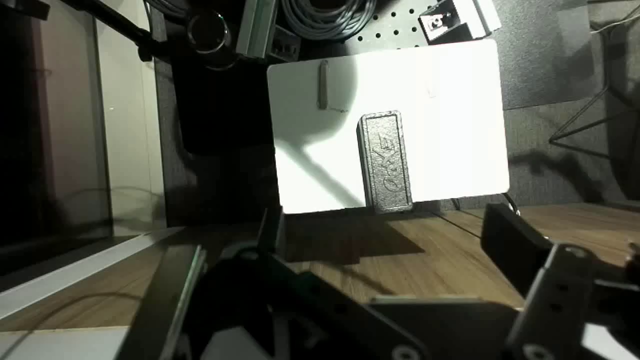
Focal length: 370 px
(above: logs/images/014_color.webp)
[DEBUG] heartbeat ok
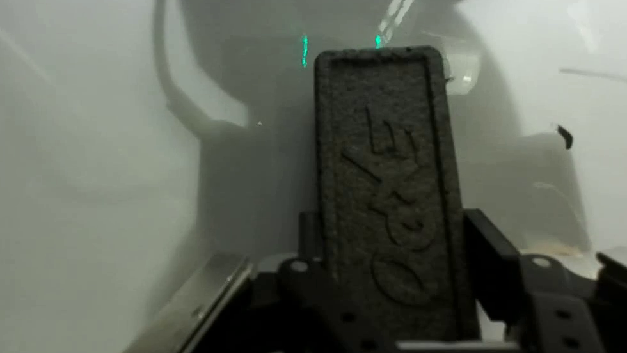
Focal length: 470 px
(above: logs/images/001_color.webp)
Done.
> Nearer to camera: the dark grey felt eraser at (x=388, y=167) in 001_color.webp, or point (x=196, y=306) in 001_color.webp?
point (x=196, y=306) in 001_color.webp
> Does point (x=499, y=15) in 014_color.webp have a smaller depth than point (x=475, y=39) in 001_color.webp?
no
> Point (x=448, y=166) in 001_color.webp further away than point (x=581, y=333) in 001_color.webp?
yes
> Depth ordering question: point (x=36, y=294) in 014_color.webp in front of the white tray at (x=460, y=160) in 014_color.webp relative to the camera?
no
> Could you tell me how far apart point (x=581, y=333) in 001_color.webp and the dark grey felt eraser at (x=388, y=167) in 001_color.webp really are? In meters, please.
0.086
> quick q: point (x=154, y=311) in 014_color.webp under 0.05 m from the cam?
no
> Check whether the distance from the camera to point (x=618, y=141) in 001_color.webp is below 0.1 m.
no
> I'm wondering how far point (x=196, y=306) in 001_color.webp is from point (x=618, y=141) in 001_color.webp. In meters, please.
0.192
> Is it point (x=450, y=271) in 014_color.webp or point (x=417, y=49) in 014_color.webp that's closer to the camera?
point (x=417, y=49) in 014_color.webp
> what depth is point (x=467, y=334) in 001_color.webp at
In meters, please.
0.137
